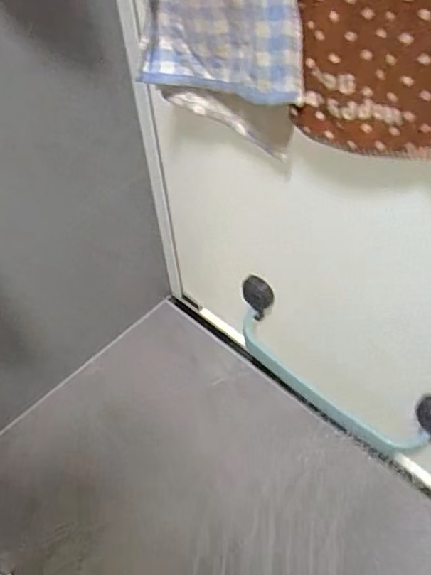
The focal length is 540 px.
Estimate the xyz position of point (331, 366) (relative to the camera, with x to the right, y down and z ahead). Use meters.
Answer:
(0.211, 0.142, 0.981)

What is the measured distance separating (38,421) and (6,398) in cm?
8.7

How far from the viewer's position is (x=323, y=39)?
0.494m

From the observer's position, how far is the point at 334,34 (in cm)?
48.5

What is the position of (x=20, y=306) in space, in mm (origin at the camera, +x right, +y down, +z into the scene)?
(-361, 34, 1018)

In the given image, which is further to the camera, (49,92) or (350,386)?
(350,386)

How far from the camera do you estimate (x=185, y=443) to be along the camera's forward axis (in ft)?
3.472

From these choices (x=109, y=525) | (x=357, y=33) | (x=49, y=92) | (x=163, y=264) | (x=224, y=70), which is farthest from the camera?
(x=163, y=264)

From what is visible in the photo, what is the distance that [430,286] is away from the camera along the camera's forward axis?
82.1 centimetres

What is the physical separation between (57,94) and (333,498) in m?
0.817

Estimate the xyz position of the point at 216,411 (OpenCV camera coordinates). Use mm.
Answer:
(3, 246, 1091)

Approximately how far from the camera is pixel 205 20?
60.4cm

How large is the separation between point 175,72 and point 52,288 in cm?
54.4

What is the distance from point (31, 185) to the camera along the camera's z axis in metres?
0.919

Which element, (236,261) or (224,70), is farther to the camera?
(236,261)

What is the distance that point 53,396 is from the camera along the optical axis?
1.125 m

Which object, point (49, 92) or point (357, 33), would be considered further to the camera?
point (49, 92)

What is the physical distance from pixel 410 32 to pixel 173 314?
877 millimetres

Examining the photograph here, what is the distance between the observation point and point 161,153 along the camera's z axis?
98.4cm

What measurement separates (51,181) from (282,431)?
0.628 m

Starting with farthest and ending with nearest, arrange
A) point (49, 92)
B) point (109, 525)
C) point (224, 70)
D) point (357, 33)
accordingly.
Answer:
point (109, 525), point (49, 92), point (224, 70), point (357, 33)

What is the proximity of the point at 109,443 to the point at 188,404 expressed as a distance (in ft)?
0.555

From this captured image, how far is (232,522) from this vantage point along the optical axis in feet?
3.110
